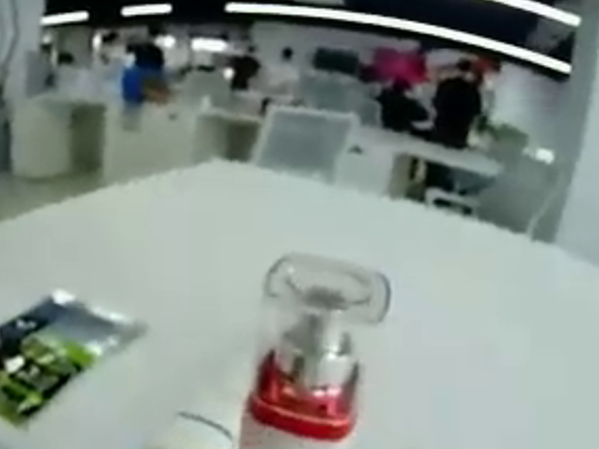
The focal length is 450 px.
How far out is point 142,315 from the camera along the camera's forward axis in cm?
39.5

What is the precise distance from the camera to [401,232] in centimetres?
78.3

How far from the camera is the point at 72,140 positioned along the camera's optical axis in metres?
3.137

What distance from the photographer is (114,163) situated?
2724 mm

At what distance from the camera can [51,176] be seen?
316.7 centimetres

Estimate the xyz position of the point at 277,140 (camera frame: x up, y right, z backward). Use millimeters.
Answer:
(342, -85, -1787)

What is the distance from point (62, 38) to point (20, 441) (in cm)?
510.8

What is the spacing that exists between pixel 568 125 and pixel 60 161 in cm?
370.9

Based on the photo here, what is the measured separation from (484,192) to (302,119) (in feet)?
3.392

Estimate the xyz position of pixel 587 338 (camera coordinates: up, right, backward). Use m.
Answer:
(-0.137, 0.396, -0.503)

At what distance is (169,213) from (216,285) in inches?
10.06

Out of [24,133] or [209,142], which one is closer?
[209,142]

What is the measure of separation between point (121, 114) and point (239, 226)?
232.0 cm

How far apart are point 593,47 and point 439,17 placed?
2.018m

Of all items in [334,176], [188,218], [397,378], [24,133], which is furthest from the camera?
[24,133]

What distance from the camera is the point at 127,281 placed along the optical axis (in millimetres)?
456

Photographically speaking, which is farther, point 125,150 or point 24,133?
point 24,133

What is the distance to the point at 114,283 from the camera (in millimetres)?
444

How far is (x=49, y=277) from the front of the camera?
0.434 m

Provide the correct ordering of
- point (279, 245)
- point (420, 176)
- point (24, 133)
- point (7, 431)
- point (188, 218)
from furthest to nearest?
1. point (24, 133)
2. point (420, 176)
3. point (188, 218)
4. point (279, 245)
5. point (7, 431)

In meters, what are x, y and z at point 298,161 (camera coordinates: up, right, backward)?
(0.271, -0.002, -1.904)

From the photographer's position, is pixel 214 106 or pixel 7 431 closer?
pixel 7 431

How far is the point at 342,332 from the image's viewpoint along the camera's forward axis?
0.133m
